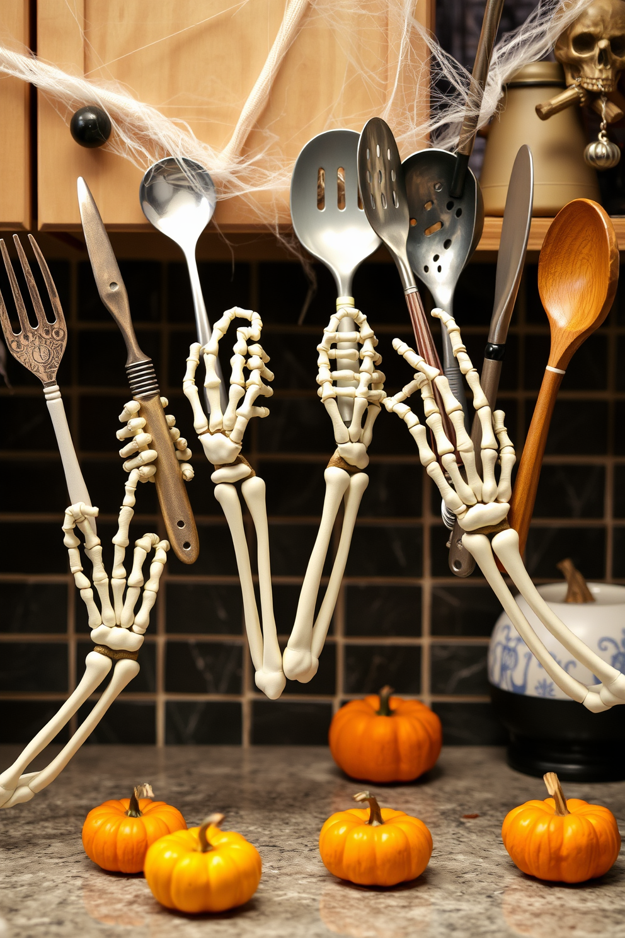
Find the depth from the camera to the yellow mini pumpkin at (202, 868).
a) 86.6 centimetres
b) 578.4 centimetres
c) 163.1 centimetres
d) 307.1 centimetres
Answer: a
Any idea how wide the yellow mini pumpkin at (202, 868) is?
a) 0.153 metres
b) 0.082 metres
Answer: b
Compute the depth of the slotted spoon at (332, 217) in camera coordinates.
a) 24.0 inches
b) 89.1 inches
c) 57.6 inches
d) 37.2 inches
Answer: d
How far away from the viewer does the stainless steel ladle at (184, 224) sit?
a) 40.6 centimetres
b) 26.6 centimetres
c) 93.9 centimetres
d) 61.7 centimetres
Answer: c
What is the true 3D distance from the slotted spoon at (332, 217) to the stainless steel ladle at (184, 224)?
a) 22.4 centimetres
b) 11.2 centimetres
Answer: b
